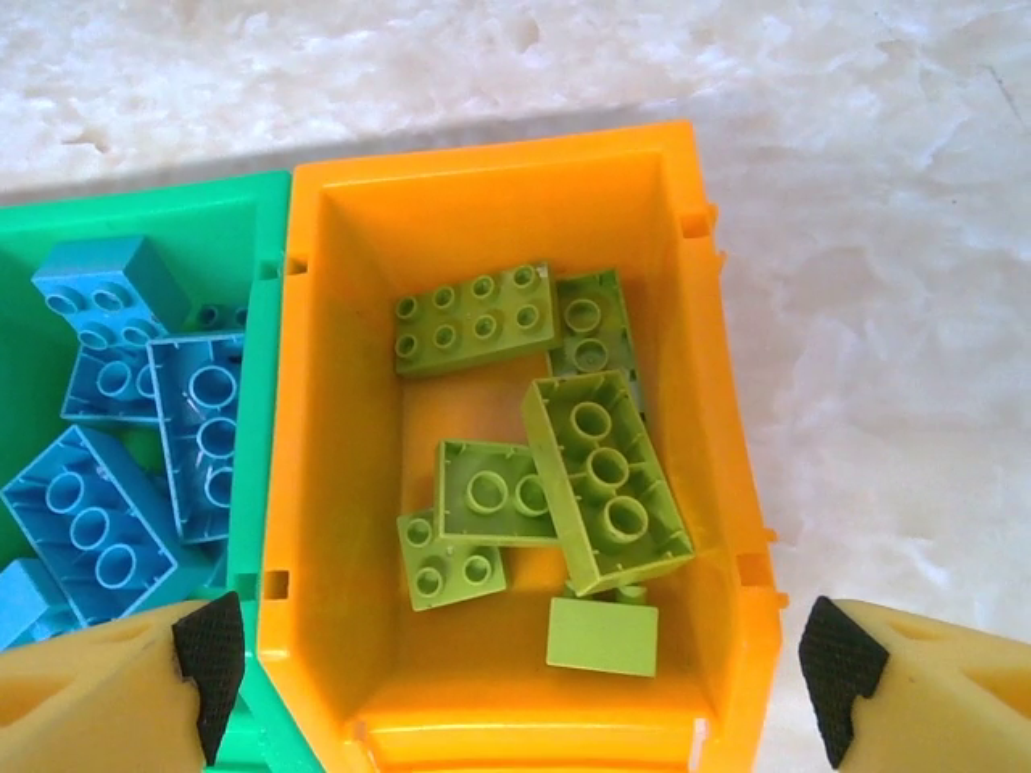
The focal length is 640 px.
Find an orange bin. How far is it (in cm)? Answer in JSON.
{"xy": [389, 685], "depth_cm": 20.0}
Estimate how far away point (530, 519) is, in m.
0.200
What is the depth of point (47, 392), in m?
0.239
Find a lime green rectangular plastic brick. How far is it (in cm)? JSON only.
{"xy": [621, 530], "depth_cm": 18.5}
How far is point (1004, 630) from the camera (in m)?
0.198
